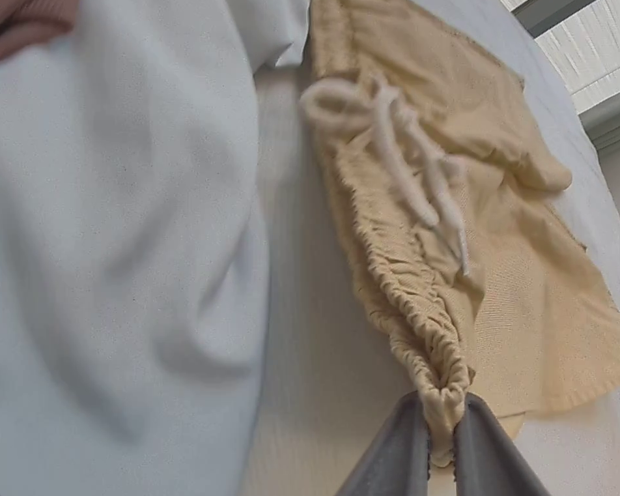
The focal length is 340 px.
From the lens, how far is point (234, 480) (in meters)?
0.11

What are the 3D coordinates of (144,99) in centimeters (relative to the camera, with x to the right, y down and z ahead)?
(-5.5, -4.5, 10.3)

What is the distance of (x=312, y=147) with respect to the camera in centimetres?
18.8

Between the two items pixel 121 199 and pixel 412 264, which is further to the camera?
pixel 412 264

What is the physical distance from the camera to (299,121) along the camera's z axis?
0.621 feet

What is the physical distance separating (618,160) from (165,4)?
2304 millimetres

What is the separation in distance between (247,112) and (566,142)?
0.83m

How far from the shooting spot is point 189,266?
108 mm

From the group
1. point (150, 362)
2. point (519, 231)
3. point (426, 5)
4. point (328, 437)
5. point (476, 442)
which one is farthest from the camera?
point (426, 5)

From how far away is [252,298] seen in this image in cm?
12.5

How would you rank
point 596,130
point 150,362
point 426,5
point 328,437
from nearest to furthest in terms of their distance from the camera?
1. point 150,362
2. point 328,437
3. point 426,5
4. point 596,130

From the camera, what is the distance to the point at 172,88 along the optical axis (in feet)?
0.36

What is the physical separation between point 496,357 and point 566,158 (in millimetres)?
612

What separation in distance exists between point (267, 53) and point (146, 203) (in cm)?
10.1

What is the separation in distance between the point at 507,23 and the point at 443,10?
573 millimetres

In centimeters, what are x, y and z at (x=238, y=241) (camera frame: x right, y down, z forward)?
(-2.5, -0.2, 12.3)

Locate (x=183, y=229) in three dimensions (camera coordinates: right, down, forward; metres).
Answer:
(-0.039, -0.005, 0.108)

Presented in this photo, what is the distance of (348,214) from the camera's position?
0.13 m

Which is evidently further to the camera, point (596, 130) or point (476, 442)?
point (596, 130)

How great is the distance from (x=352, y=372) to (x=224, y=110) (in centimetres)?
12.3

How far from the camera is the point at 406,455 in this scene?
66 mm

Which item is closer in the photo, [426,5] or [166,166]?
[166,166]

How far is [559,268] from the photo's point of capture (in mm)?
300
